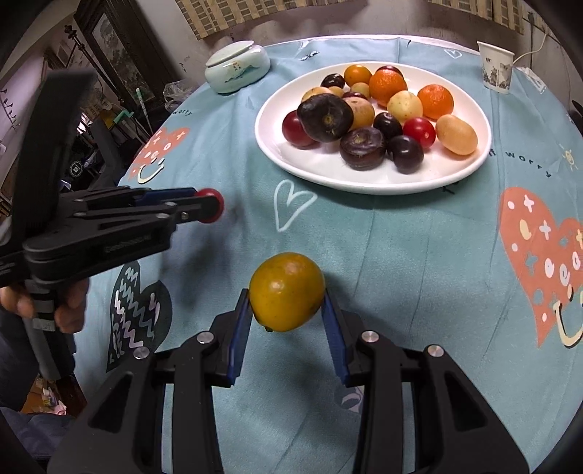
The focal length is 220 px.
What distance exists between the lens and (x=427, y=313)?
0.396ft

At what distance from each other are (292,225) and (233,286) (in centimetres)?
6.8

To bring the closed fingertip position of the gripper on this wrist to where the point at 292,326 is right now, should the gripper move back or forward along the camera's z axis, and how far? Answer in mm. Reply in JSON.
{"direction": "back", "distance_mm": 24}

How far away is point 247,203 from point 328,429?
0.199 m

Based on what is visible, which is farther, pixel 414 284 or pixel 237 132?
pixel 237 132

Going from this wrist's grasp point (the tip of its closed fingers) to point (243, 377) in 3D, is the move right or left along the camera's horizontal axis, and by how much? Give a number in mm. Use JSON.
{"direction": "left", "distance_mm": 34}

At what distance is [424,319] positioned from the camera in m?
0.120

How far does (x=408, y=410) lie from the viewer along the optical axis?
9.4cm

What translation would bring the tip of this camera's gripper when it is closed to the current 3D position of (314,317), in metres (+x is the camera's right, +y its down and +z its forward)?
(0.016, 0.018, 0.016)

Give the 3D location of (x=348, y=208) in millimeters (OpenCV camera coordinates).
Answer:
(47, -24, 171)

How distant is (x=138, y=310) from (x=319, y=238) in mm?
203

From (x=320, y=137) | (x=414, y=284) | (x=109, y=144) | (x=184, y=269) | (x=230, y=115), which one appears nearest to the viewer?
(x=414, y=284)

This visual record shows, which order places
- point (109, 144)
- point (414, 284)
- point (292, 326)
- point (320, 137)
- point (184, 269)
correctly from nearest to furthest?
point (292, 326) → point (414, 284) → point (320, 137) → point (184, 269) → point (109, 144)

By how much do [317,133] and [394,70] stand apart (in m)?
0.159

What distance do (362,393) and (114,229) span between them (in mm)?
165

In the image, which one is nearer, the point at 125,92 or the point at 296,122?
the point at 296,122

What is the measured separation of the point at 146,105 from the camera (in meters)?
1.155

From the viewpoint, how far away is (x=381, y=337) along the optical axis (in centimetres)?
7.3

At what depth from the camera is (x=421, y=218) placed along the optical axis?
0.487 ft

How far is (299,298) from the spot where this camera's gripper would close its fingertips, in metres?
0.030

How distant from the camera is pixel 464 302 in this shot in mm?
113

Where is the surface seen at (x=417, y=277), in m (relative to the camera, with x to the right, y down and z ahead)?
(0.087, 0.027, 0.133)

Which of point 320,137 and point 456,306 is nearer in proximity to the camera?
point 456,306

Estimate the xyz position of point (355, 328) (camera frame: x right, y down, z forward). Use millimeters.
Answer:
(27, 36, 82)

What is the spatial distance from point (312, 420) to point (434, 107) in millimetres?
291

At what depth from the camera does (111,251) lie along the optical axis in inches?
3.00

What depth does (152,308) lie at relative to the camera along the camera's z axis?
188mm
